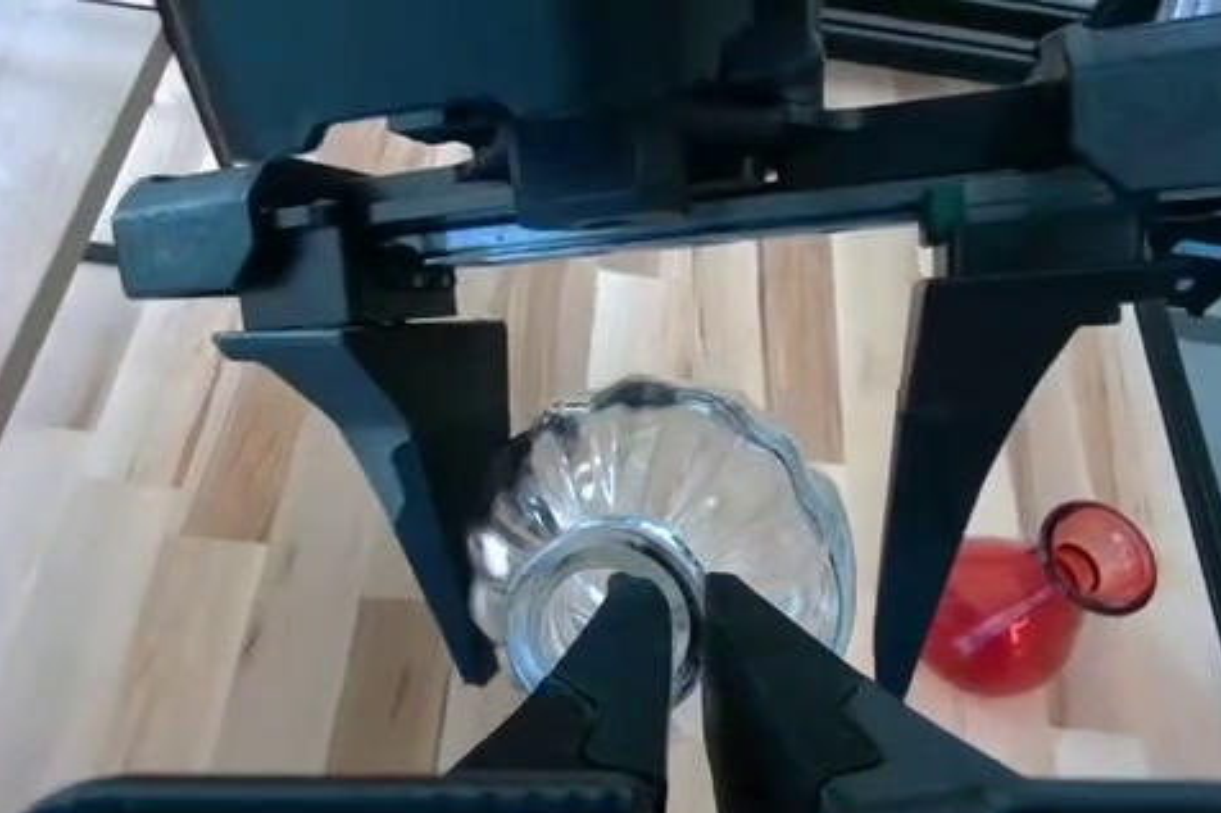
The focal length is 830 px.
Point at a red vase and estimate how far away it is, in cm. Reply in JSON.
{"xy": [1024, 588], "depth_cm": 32.3}
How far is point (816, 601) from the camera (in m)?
0.133
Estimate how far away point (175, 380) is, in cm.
39.7
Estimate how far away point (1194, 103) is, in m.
0.093
